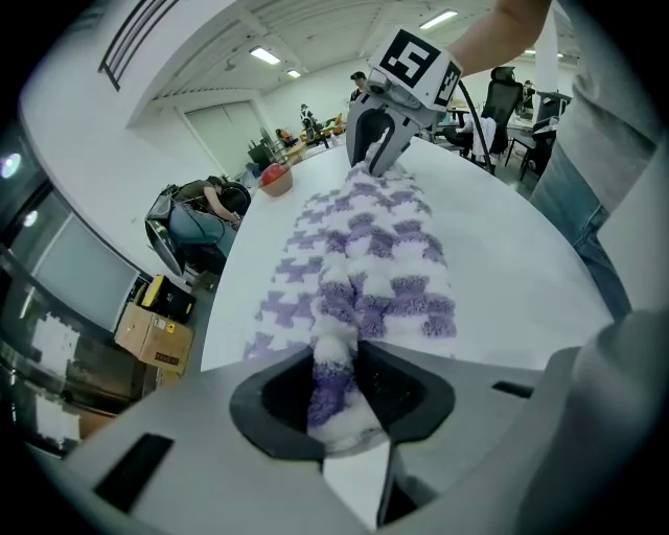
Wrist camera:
[INFO] deeper of the point at (286,128) and the point at (285,274): the point at (286,128)
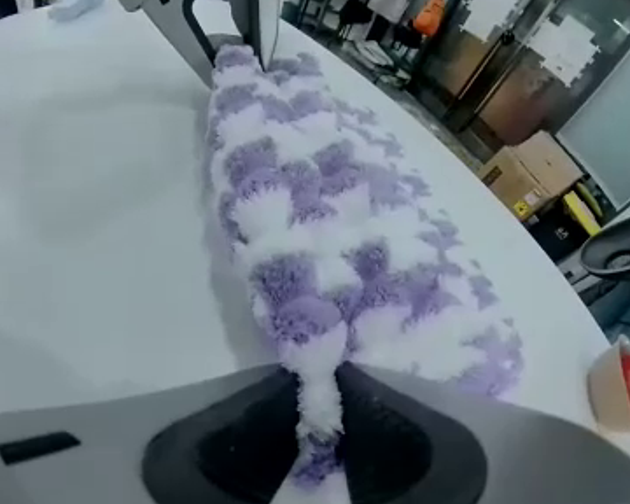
[INFO] deeper of the point at (513,39) and the point at (100,366): the point at (513,39)
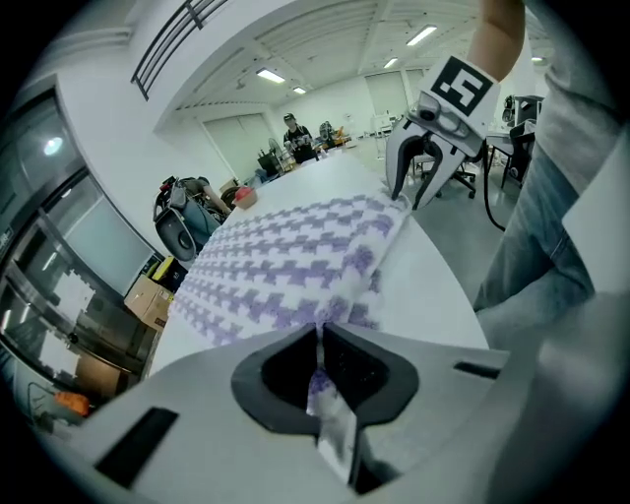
[INFO] deeper of the point at (248,214) and the point at (331,294): the point at (248,214)
